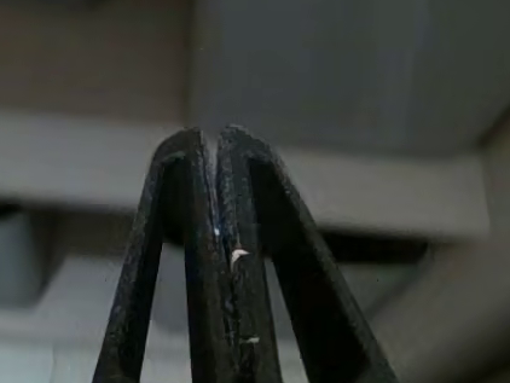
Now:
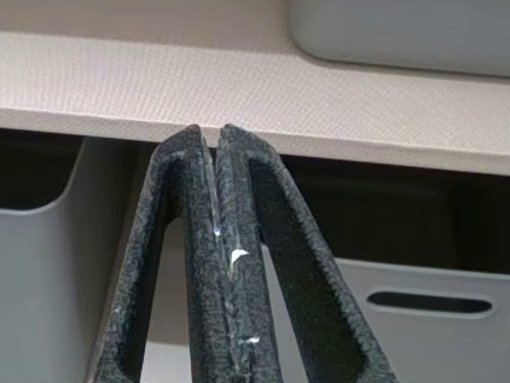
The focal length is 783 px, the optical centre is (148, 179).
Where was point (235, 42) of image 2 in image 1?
[146, 115]
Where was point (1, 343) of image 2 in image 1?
out of view
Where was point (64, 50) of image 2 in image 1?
[21, 126]
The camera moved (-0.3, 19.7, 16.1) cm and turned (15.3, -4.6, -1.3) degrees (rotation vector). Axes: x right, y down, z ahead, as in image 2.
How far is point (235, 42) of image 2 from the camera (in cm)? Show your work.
In image 1: (146, 115)
Lens distortion: small
With the camera's turn undone = (146, 115) rotated by (-15.3, 4.6, 1.3) degrees = (209, 327)
Parallax in y = 327 − 42 = 285 px
Pixels from centre = 327 − 179 = 148 px
Depth = (focal length × move down − pixels from centre × move ahead) / parallax = (783 × 19.7 − 148 × 16.1) / 285 = (15425.1 − 2382.8) / 285 = 13042.3 / 285 = 45.8 cm
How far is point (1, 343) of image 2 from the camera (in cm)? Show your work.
In image 1: out of view, so can't triangulate
Depth ≈ 65.9 cm
